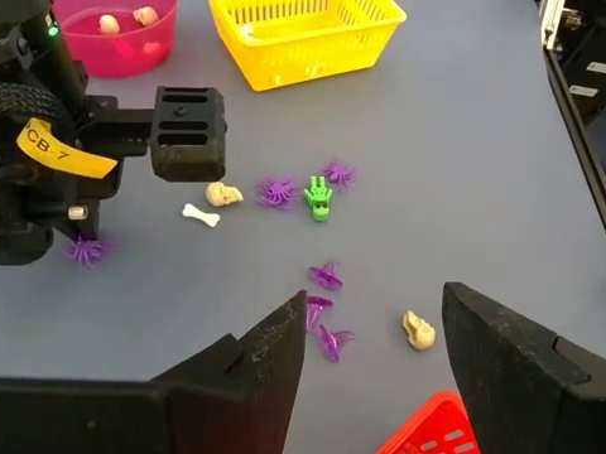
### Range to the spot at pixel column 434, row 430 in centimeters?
Around 19.5 centimeters

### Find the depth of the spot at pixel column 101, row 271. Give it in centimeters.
Around 25.6 centimeters

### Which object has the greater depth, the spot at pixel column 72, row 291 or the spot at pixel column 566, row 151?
The spot at pixel column 566, row 151

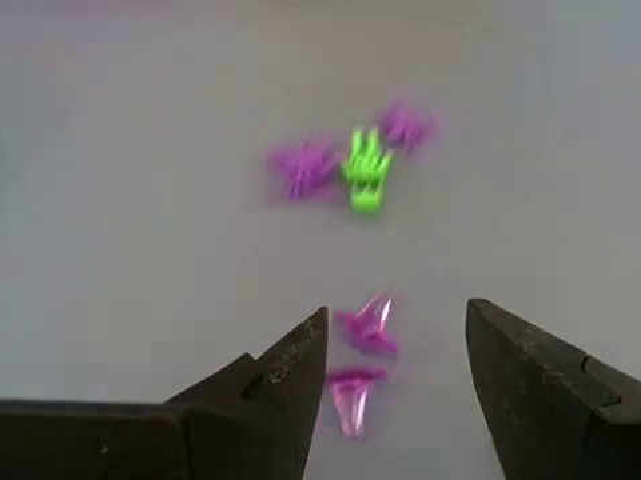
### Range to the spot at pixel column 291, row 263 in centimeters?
Around 15.8 centimeters

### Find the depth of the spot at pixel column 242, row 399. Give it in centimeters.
Around 5.8 centimeters

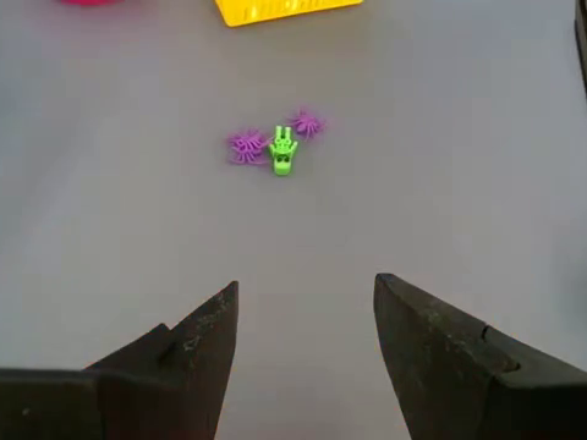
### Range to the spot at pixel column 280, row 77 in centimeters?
Around 30.2 centimeters

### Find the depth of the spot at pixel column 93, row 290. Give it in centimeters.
Around 21.7 centimeters

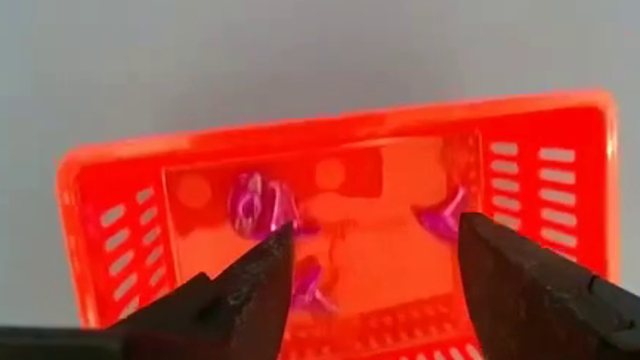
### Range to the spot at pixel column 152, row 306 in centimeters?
Around 6.4 centimeters

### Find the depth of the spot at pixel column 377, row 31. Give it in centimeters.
Around 17.6 centimeters

